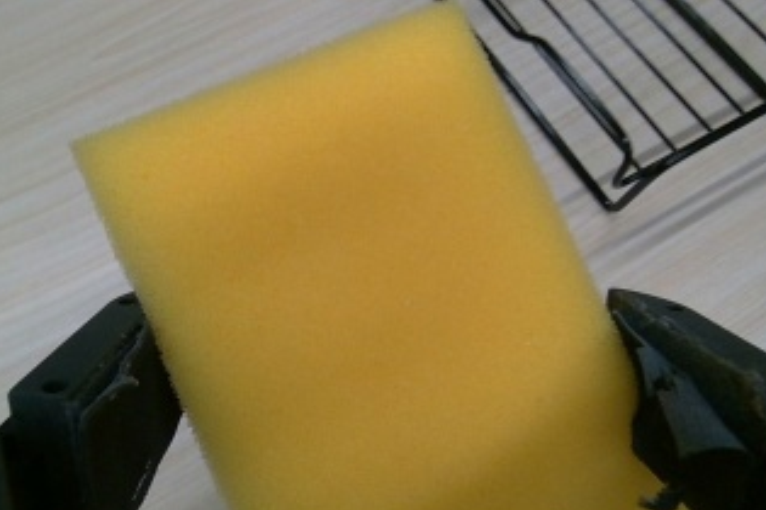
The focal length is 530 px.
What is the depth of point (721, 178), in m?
0.246
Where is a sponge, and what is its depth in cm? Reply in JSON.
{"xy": [392, 355], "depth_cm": 7.8}
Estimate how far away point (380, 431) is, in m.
0.077
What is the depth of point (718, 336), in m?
0.076
